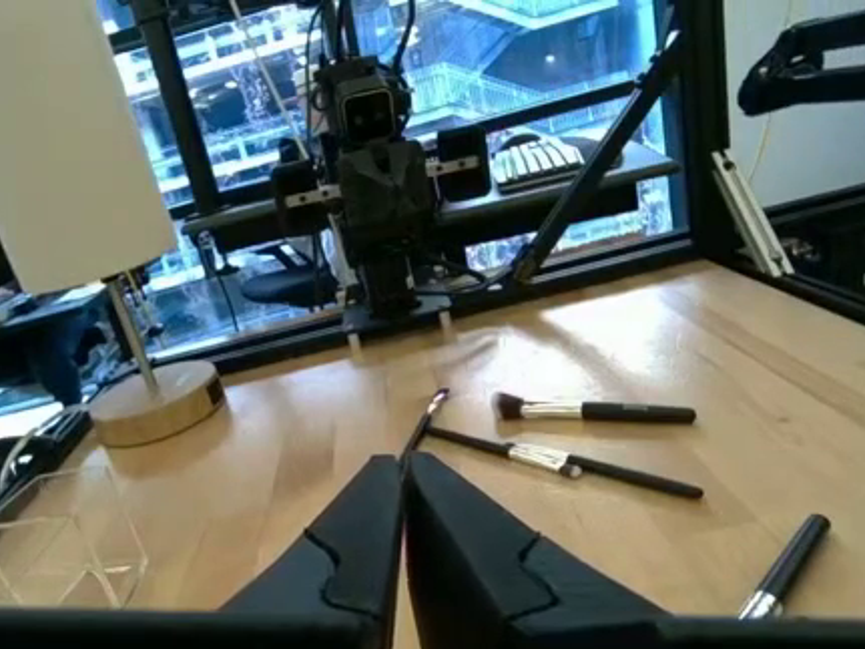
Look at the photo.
Query: Would an arrow drawn from the gripper pointing away from the makeup brush at (512, 408) aim to the left or right?
A) left
B) right
Result: A) left
Query: Rebuilding this photo as paper cutout layers, should the silver ferrule at (767, 603) be placed in front of the makeup brush at (512, 408)?
A) yes
B) no
Result: A) yes
Query: Looking from the camera, should the label 'the silver ferrule at (767, 603) is on the left of the makeup brush at (512, 408)' be rejected?
A) no
B) yes
Result: B) yes
Query: If you moved straight from the lens to each object at the same pace, which trip, to the makeup brush at (512, 408) or the silver ferrule at (767, 603), would be quicker?
A) the silver ferrule
B) the makeup brush
Result: A) the silver ferrule
Query: Looking from the bottom of the picture upward, is the makeup brush at (512, 408) seen later than the silver ferrule at (767, 603)?
A) yes
B) no
Result: A) yes
